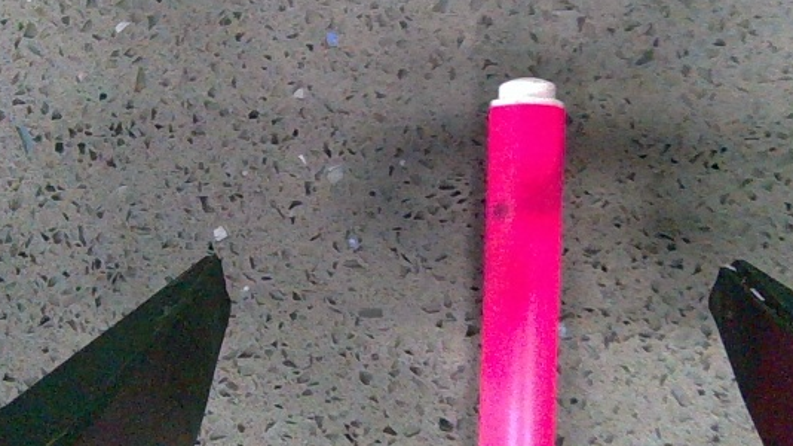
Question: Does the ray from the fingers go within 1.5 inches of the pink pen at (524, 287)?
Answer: yes

